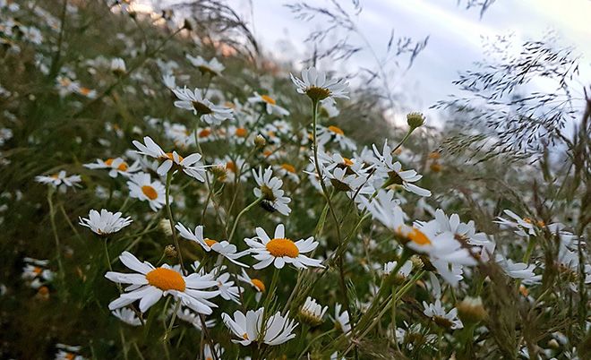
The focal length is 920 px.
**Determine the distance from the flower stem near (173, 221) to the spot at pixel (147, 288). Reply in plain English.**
Straight line: 52 millimeters.

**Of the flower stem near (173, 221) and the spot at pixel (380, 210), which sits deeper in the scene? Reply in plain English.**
That's the flower stem near (173, 221).

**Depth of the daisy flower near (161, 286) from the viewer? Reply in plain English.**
335 millimeters, roughly.

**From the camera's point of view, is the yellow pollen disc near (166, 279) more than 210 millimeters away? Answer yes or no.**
Yes.

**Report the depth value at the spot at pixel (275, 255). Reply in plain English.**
368 millimeters or so.

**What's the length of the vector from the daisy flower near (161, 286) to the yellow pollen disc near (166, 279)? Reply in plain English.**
Somewhere around 3 millimeters.

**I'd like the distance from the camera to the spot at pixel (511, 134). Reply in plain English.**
367 millimeters or so.

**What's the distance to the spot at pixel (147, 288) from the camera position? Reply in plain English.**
It's 332 millimeters away.

